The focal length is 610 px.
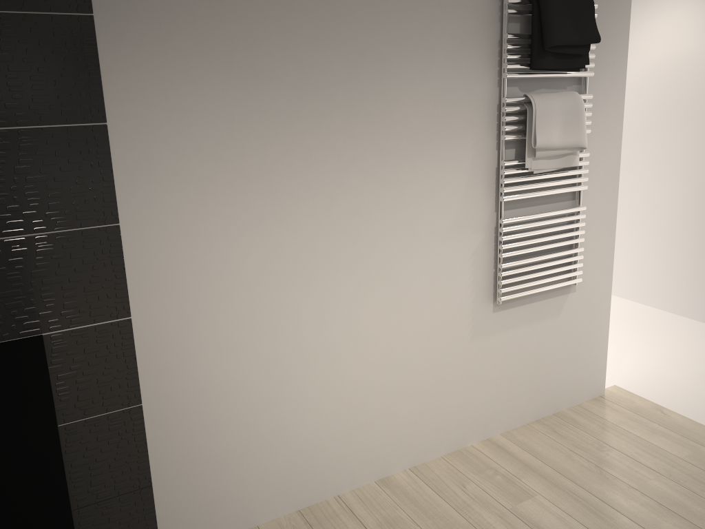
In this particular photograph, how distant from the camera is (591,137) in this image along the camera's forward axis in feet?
8.54

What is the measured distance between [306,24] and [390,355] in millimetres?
1202

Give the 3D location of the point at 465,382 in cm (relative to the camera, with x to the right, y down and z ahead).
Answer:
(46, 57, 251)

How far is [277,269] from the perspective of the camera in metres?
2.00

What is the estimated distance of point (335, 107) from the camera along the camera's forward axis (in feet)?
6.53

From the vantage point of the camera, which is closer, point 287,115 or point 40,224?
point 40,224

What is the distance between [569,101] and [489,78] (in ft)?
1.18

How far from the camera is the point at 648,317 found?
3.98 metres

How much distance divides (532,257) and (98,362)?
5.51ft

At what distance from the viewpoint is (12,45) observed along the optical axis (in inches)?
60.0

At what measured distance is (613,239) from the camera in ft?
9.18

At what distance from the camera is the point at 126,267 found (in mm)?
1762

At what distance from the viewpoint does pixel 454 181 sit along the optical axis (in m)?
2.29

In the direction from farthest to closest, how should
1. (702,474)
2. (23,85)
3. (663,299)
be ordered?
1. (663,299)
2. (702,474)
3. (23,85)

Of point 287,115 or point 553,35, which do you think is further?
point 553,35

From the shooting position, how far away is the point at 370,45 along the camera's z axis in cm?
201

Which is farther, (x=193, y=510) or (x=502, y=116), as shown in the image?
(x=502, y=116)

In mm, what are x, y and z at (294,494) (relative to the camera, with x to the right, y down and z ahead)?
(-210, 902, 2198)

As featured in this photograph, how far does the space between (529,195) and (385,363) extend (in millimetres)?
873

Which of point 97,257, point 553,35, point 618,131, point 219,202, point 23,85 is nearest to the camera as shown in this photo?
point 23,85

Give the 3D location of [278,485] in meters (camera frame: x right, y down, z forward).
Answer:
(-0.26, 0.85, 2.16)

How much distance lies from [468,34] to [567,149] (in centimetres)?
62

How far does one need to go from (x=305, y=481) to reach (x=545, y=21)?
73.7 inches
